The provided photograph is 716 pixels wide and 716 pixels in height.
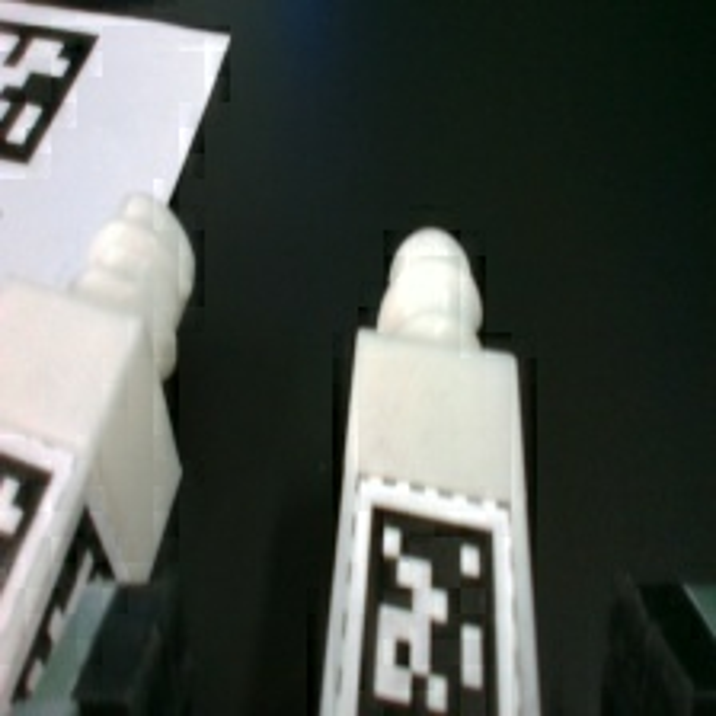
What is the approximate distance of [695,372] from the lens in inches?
5.34

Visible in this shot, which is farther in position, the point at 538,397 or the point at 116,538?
the point at 538,397

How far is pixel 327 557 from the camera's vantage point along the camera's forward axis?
0.112 m

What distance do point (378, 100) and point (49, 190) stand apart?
0.108 m

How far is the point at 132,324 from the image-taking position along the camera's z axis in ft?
0.315

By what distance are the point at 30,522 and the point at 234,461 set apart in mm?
47

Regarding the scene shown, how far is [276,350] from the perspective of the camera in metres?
0.135

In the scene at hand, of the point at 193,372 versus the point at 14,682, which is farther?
the point at 193,372

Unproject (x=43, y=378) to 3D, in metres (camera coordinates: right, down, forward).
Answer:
(-0.057, 0.003, 0.091)

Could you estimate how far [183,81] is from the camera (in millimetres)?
182

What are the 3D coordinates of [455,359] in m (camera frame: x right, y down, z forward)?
(0.017, 0.001, 0.095)

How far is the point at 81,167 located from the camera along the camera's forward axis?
0.162m

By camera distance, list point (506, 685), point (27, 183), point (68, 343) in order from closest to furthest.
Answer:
point (506, 685) → point (68, 343) → point (27, 183)

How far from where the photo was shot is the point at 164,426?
0.108 meters

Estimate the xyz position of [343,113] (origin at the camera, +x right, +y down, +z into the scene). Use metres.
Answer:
(-0.007, -0.048, 0.179)

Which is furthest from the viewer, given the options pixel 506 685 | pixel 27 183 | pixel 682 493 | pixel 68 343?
pixel 27 183

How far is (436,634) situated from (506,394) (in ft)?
0.098

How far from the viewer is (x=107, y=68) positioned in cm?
18.4

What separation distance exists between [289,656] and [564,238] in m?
0.108

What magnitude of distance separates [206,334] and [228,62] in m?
0.079

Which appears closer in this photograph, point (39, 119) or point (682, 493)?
point (682, 493)

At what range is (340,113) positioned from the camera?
0.179 metres

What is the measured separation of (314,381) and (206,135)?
7.3cm
